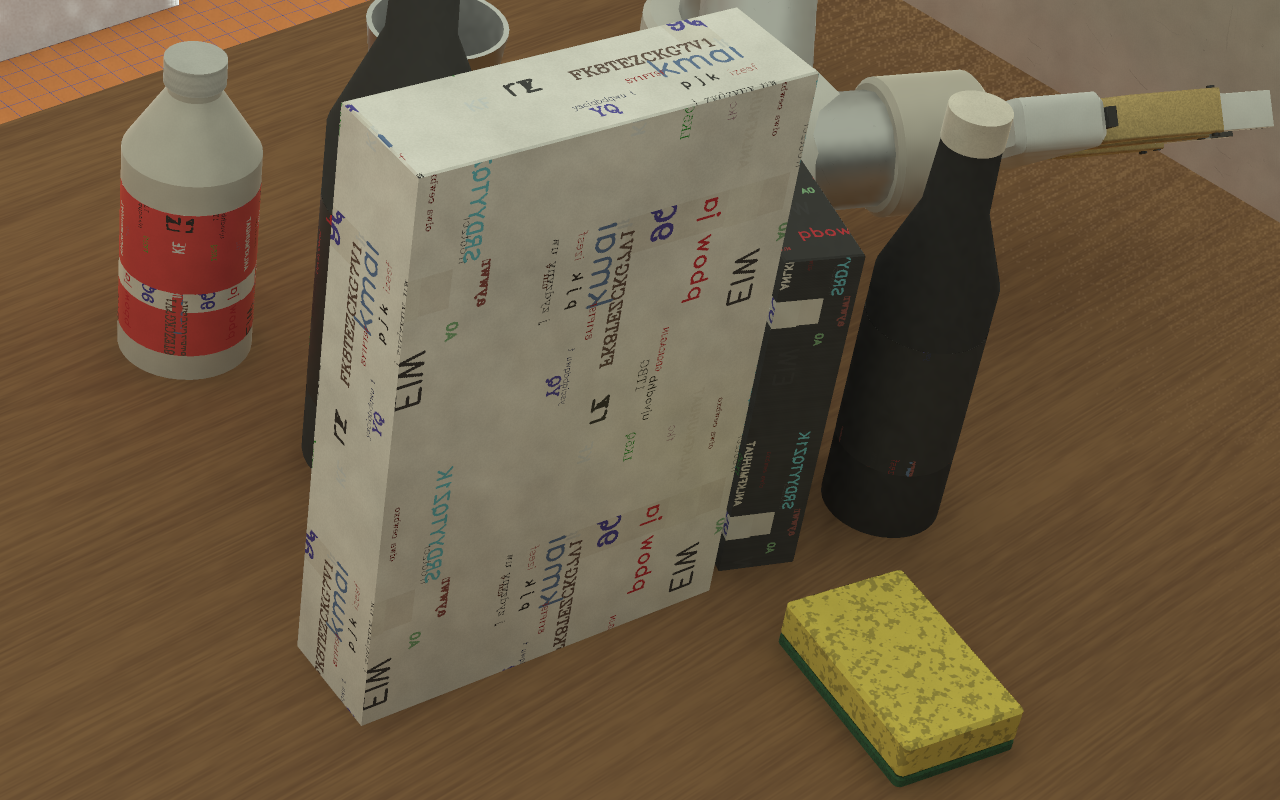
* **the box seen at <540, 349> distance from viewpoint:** 104 centimeters
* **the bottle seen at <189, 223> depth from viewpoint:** 123 centimeters
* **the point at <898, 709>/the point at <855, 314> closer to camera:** The point at <898, 709>
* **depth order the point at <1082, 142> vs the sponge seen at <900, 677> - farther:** The point at <1082, 142>
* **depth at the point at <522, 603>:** 114 centimeters
